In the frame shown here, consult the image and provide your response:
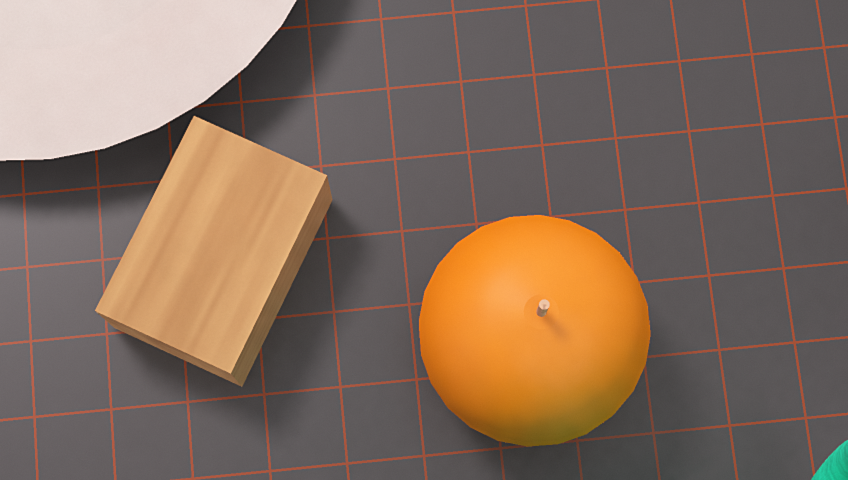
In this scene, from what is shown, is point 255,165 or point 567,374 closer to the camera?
point 567,374

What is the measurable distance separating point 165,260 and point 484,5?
0.398ft

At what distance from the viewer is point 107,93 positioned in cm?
45.5

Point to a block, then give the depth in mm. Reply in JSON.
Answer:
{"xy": [216, 251], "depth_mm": 432}

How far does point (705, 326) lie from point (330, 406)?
106 millimetres

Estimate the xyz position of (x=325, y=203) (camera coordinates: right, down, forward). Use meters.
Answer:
(-0.027, -0.010, 0.454)

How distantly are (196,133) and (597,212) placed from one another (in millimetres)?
114

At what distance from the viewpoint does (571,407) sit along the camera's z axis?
1.328 ft

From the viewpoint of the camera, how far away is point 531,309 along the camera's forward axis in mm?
400

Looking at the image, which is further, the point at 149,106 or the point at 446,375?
the point at 149,106

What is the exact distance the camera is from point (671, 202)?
18.23 inches

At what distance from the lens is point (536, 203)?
0.463 metres

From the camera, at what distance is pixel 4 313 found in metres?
0.456

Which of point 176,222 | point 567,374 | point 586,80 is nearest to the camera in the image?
point 567,374

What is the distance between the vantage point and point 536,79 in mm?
471

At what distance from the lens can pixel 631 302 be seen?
410mm

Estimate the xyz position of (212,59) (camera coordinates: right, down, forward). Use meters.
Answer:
(-0.058, -0.050, 0.453)

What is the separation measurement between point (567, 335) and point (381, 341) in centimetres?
7.2
